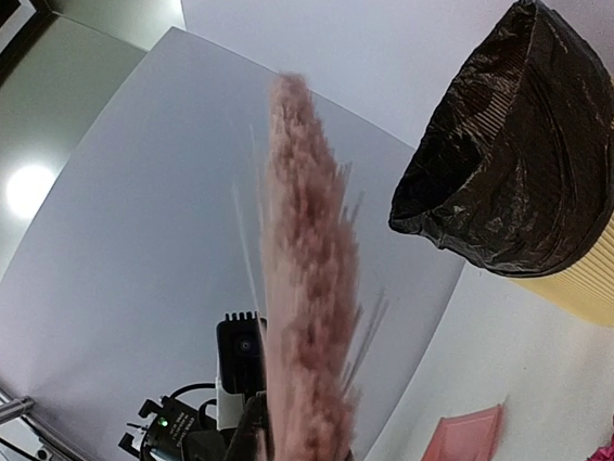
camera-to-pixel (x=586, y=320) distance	384mm
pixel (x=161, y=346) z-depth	734mm
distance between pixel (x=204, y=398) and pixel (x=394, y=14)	806mm
